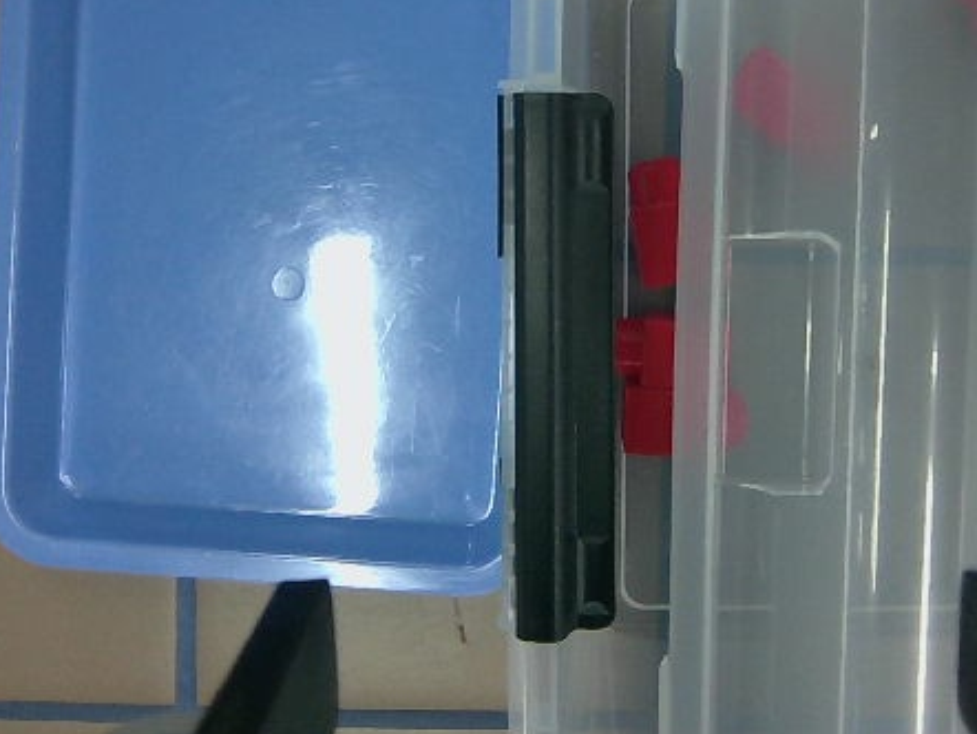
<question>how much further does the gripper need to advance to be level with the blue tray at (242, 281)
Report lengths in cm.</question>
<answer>Around 33.9 cm forward.</answer>
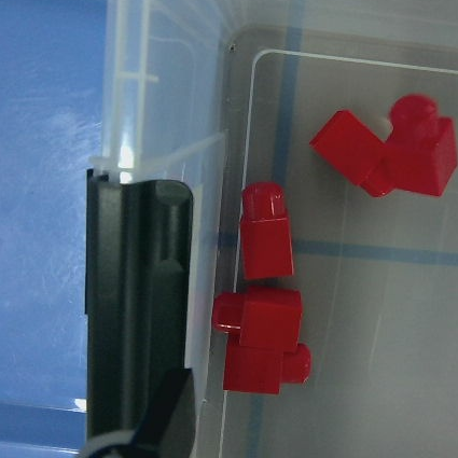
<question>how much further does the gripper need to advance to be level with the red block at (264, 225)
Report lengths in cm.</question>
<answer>Around 15.3 cm forward.</answer>
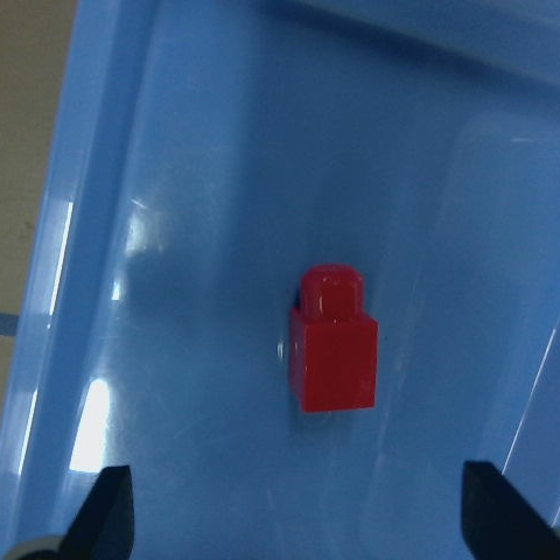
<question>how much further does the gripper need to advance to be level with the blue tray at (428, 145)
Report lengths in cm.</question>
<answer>Around 7.2 cm forward.</answer>
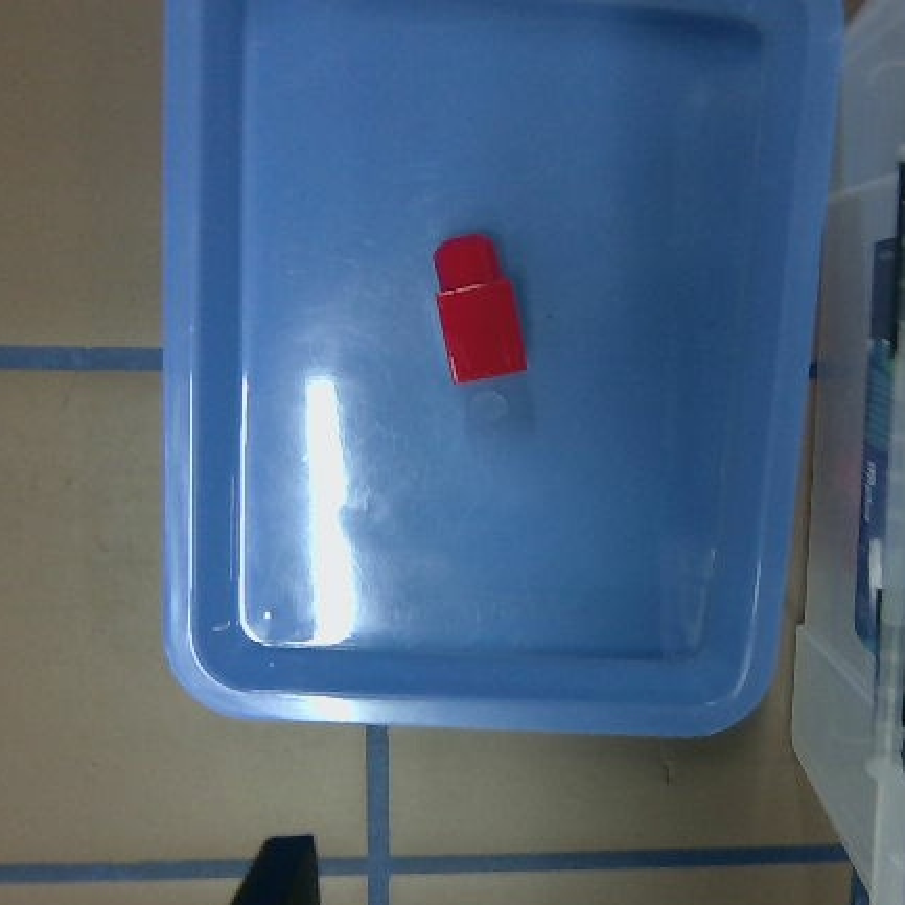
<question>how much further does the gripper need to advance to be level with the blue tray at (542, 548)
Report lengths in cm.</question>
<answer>Around 25.7 cm forward.</answer>
